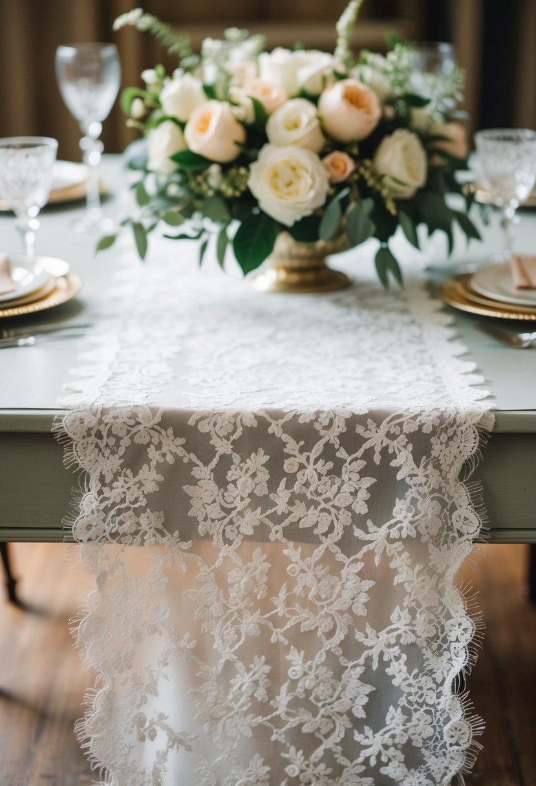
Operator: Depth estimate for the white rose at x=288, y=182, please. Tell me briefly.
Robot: Looks like 4.3 feet.
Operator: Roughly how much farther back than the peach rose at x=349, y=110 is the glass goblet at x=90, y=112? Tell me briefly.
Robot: The glass goblet at x=90, y=112 is 1.3 feet farther back.
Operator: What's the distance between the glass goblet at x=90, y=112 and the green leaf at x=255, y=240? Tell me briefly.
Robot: Close to 1.6 feet.
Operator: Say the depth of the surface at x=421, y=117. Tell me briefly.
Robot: 4.6 feet.
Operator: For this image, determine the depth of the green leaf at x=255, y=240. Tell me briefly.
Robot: 4.3 feet.
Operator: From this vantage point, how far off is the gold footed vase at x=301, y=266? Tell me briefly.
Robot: 4.7 feet or so.
